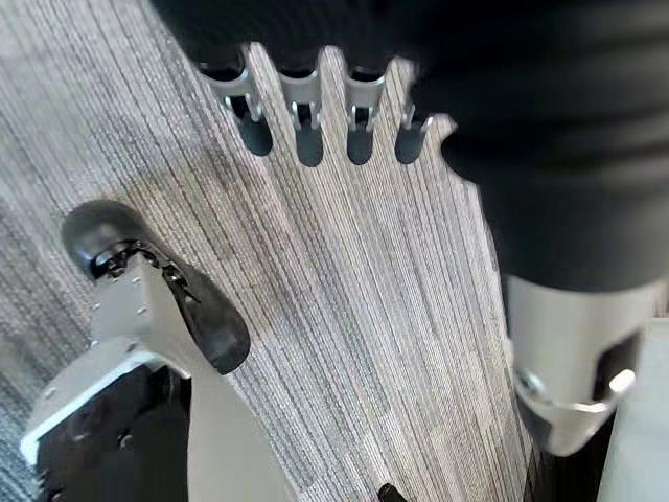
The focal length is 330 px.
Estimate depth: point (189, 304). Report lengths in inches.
Depth: 10.9 in.
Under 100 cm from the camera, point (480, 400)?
Yep
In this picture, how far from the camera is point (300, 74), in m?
That's 0.117 m.
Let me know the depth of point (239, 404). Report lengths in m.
The camera is 0.142 m from point (239, 404).
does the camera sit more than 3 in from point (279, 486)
Yep
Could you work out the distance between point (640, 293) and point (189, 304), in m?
It comes to 0.285 m.
